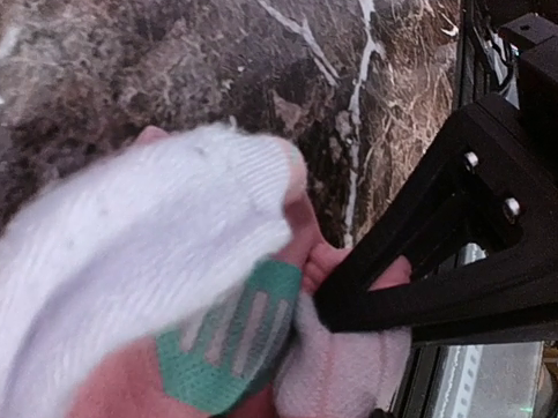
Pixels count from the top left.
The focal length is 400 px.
From the lens, the surface at <208, 316> is about 0.097 meters away.
Relative to the camera, the surface at <417, 234> sits at a depth of 0.116 meters.
The surface at <140, 104> lies at roughly 0.099 meters from the camera.
